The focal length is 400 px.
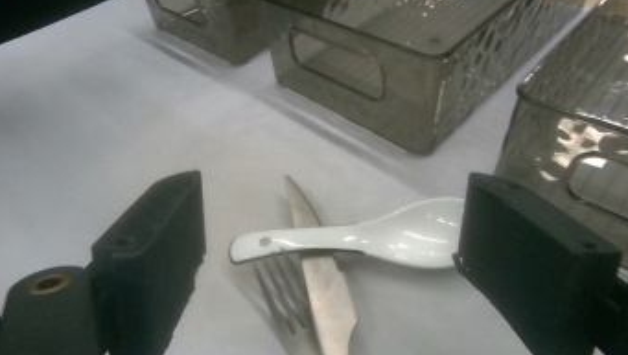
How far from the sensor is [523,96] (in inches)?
7.21

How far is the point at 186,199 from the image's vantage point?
0.281 ft

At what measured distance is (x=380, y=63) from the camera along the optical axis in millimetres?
238

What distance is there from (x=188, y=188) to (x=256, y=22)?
11.91 inches

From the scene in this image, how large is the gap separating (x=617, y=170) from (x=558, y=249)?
15.8 centimetres

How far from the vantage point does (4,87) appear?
14.90 inches

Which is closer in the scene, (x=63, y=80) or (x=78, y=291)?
(x=78, y=291)

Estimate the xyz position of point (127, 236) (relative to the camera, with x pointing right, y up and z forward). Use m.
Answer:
(-0.033, -0.010, 0.069)

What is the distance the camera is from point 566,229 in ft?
0.253

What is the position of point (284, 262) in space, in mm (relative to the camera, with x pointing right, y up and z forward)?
(-16, -46, 216)

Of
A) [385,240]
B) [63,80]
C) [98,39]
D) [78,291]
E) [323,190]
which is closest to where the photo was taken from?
[78,291]

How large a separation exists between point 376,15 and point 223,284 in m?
0.307

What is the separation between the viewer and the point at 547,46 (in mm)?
341

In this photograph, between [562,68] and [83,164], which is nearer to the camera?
[562,68]

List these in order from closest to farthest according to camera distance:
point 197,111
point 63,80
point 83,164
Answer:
point 83,164
point 197,111
point 63,80

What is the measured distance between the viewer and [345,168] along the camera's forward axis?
0.268 metres

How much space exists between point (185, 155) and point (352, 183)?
0.125 metres

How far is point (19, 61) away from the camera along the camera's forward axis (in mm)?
410

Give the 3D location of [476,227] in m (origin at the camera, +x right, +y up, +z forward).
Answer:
(0.039, -0.012, 0.098)

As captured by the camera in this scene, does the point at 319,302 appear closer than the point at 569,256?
No

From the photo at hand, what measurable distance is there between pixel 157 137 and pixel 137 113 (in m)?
0.042

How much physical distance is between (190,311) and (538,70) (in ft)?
0.699

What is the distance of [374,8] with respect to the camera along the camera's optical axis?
394mm
